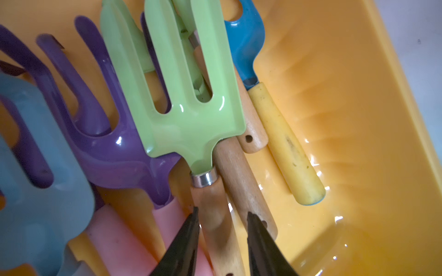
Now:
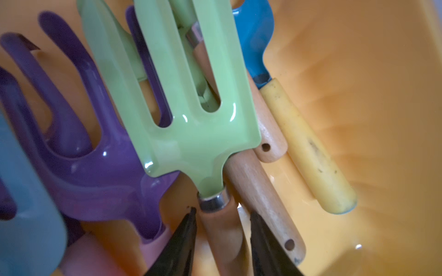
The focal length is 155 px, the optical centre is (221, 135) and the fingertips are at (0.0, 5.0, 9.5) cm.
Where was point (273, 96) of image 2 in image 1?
[259, 96]
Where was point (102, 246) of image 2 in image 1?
[119, 216]
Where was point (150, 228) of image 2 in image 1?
[161, 197]
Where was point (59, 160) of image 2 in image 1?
[83, 137]
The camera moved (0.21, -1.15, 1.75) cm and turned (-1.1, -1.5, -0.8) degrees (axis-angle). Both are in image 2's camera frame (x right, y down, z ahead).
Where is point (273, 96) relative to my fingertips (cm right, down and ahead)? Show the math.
Match in image 1: (259, 96)
Lens distortion: small, but non-square pixels can throw off triangulation
Depth ≈ 10.3 cm
Right of the camera = (x - centre x) × depth / focal length = (273 - 221) × 10.3 / 155 = 3.5 cm
Down from the camera = (y - centre y) × depth / focal length = (96 - 135) × 10.3 / 155 = -2.6 cm
Offset = (right, down, depth) - fingertips = (3.5, -2.6, 10.3) - (0.0, 5.0, 9.5) = (3.5, -7.6, 0.8) cm
Would the fingertips close on that exact spot? no
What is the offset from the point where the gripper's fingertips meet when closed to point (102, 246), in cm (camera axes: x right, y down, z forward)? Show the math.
Match in image 1: (119, 216)
Lens distortion: small
Corrected for the turn = (119, 216) rotated by (1.1, 1.5, 0.8) degrees = (125, 210)
Disparity in y = 210 - 246 = -36 px
Pixels from centre = 210 - 135 = 75 px
Depth = (focal length × move down - pixels from centre × move ahead) / disparity = (155 × (-1.15) - 75 × 1.75) / (-36) = (-178.25 - 131.25) / (-36) = -309.5 / (-36) = 8.6 cm
Right of the camera ≈ -6.6 cm
Down from the camera ≈ 5.8 cm
Offset = (right, down, depth) - fingertips = (-6.6, 5.8, 8.6) - (0.0, 5.0, 9.5) = (-6.6, 0.8, -0.9) cm
Would the fingertips close on that exact spot? no
